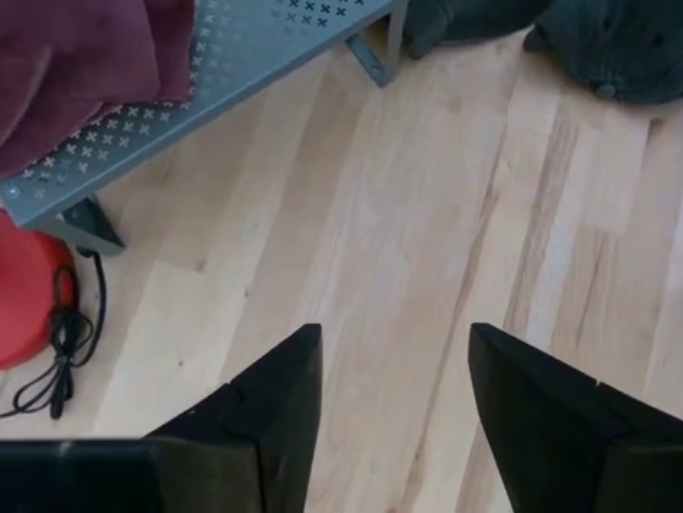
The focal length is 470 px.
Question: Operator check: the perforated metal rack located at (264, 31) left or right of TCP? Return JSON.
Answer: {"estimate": "left"}

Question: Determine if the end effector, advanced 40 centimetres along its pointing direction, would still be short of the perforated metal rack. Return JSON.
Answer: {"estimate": false}

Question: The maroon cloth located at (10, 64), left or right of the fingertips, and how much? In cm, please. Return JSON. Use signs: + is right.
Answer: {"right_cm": -19.6}

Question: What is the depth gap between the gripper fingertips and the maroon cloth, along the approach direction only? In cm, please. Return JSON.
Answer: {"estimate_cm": 17.6}

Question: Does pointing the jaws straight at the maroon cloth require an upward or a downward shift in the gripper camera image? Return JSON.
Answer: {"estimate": "up"}

